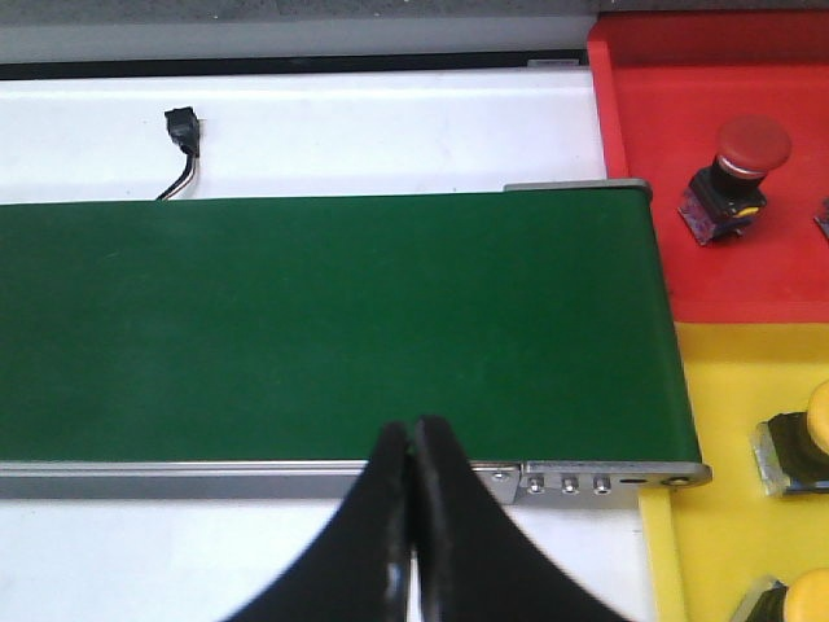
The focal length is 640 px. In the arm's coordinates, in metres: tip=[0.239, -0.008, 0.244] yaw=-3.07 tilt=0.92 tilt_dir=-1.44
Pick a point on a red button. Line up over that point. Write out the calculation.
Red button: at (753, 141)
Going straight down, the gripper lands at: (461, 596)
Gap right in the picture ≈ 0.167 m
Gap up in the picture ≈ 0.214 m
Picture right, in the arm's axes = (cos(yaw), sin(yaw)) = (cos(-3.07), sin(-3.07)) = (-0.997, -0.072)
Picture up, in the arm's axes = (-sin(yaw), cos(yaw)) = (0.072, -0.997)
Move = gap right × picture right + gap up × picture up = 0.167 × (-0.997, -0.072) + 0.214 × (0.072, -0.997) = (-0.151, -0.225) m
Target = tip + move = (0.239, -0.008) + (-0.151, -0.225) = (0.088, -0.233) m
Length of the move = √((-0.151)² + (-0.225)²) = 0.271 m
Lined up already (within 0.02 m)? 0.271 ≥ 0.02, so no
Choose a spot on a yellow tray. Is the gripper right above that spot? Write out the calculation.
Yellow tray: at (720, 534)
Going straight down, the gripper lands at: (461, 596)
Gap right in the picture ≈ 0.127 m
Gap up in the picture ≈ 0.033 m
Picture right, in the arm's axes = (cos(yaw), sin(yaw)) = (cos(-3.07), sin(-3.07)) = (-0.997, -0.072)
Picture up, in the arm's axes = (-sin(yaw), cos(yaw)) = (0.072, -0.997)
Move = gap right × picture right + gap up × picture up = 0.127 × (-0.997, -0.072) + 0.033 × (0.072, -0.997) = (-0.124, -0.042) m
Target = tip + move = (0.239, -0.008) + (-0.124, -0.042) = (0.115, -0.050) m
Length of the move = √((-0.124)² + (-0.042)²) = 0.131 m
Lined up (within 0.02 m)? 0.131 ≥ 0.02, so no
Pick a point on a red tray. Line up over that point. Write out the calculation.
Red tray: at (675, 74)
Going straight down, the gripper lands at: (461, 596)
Gap right in the picture ≈ 0.175 m
Gap up in the picture ≈ 0.351 m
Picture right, in the arm's axes = (cos(yaw), sin(yaw)) = (cos(-3.07), sin(-3.07)) = (-0.997, -0.072)
Picture up, in the arm's axes = (-sin(yaw), cos(yaw)) = (0.072, -0.997)
Move = gap right × picture right + gap up × picture up = 0.175 × (-0.997, -0.072) + 0.351 × (0.072, -0.997) = (-0.149, -0.363) m
Target = tip + move = (0.239, -0.008) + (-0.149, -0.363) = (0.090, -0.371) m
Length of the move = √((-0.149)² + (-0.363)²) = 0.392 m
Lined up already (within 0.02 m)? 0.392 ≥ 0.02, so no
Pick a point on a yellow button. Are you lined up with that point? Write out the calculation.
Yellow button: at (819, 404)
Going straight down, the gripper lands at: (461, 596)
Gap right in the picture ≈ 0.156 m
Gap up in the picture ≈ 0.069 m
Picture right, in the arm's axes = (cos(yaw), sin(yaw)) = (cos(-3.07), sin(-3.07)) = (-0.997, -0.072)
Picture up, in the arm's axes = (-sin(yaw), cos(yaw)) = (0.072, -0.997)
Move = gap right × picture right + gap up × picture up = 0.156 × (-0.997, -0.072) + 0.069 × (0.072, -0.997) = (-0.151, -0.080) m
Target = tip + move = (0.239, -0.008) + (-0.151, -0.080) = (0.088, -0.088) m
Length of the move = √((-0.151)² + (-0.080)²) = 0.171 m
Lined up (within 0.02 m)? 0.171 ≥ 0.02, so no
